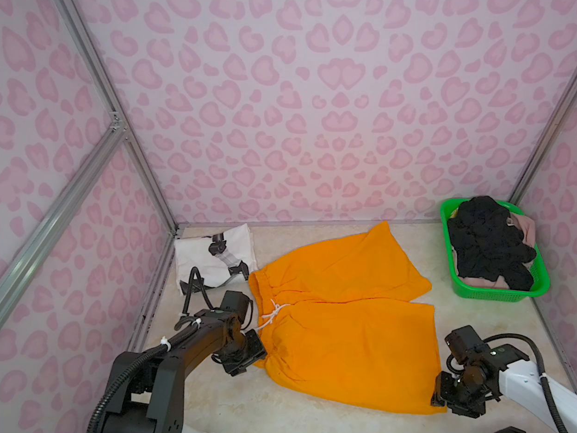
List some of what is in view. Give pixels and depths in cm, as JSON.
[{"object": "black garment in basket", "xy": [487, 247], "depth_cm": 102.0}, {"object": "pink beige garment", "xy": [527, 226], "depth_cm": 105.5}]
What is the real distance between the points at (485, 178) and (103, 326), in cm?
121.0
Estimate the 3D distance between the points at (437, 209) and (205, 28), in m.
0.871
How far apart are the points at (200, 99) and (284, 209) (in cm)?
43.8
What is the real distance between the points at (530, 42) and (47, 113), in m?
1.101
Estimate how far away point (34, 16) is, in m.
0.694
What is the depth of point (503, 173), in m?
1.117
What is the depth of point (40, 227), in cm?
68.4
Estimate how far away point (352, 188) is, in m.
1.160
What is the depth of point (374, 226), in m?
1.208
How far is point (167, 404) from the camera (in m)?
0.445
